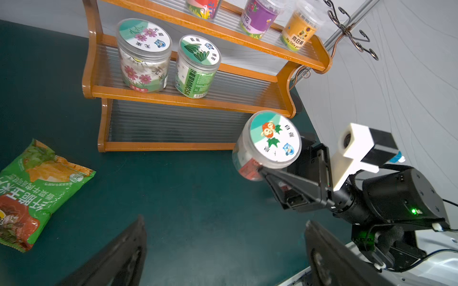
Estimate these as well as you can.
Fingertips to the seed jar near (x=143, y=41): how far? 285 mm, roughly.
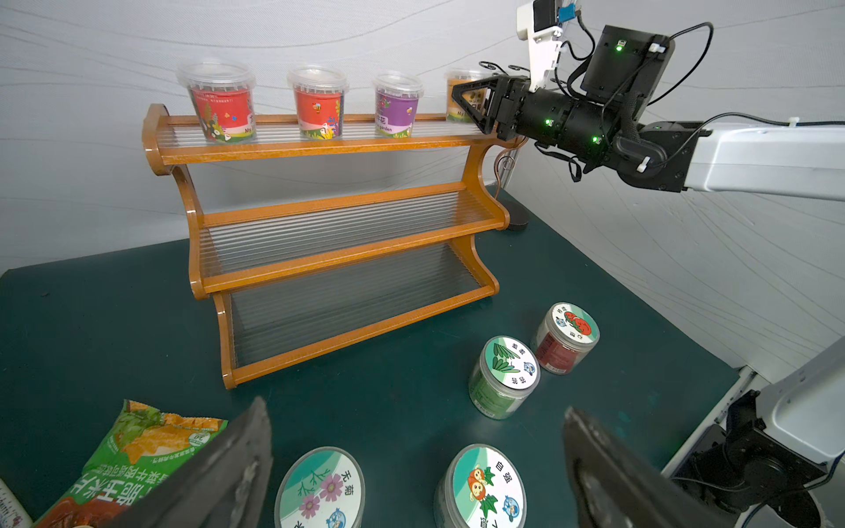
Fingertips to the jar near (x=506, y=372): how far? 351 mm, roughly.
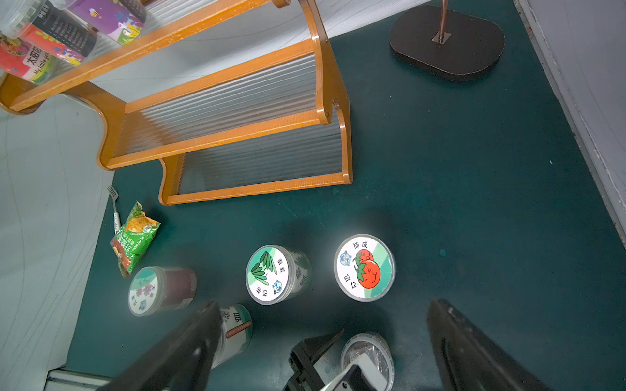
Fingertips to the tomato lid near (x=364, y=262): how far? 224 mm, roughly.
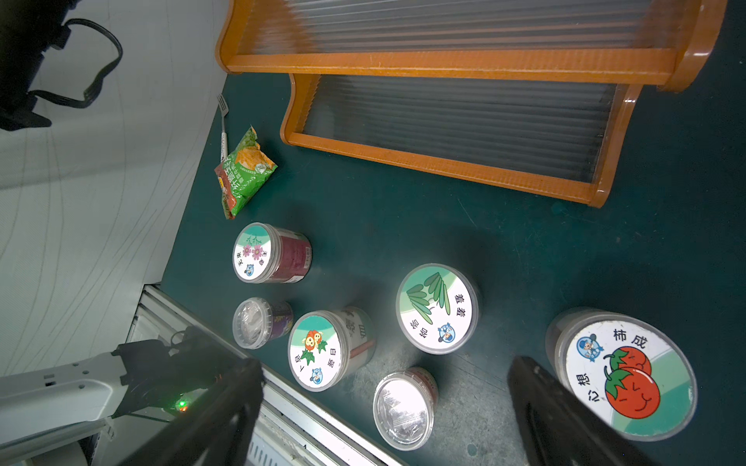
Fingertips to the cartoon-lid jar near (x=617, y=361): how far? 221 mm, roughly.
